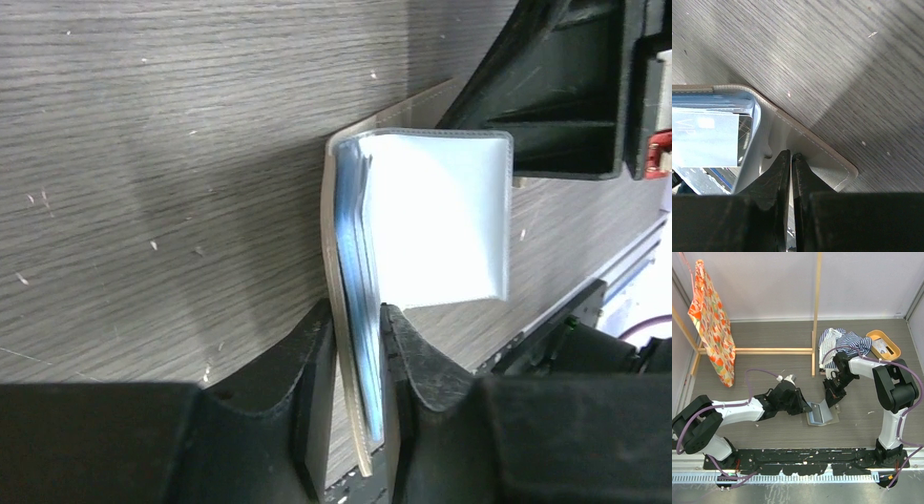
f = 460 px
In the gripper's forward direction, the gap from the tips to the pale sleeve leaf at x=443, y=215 measures 0.039 metres.
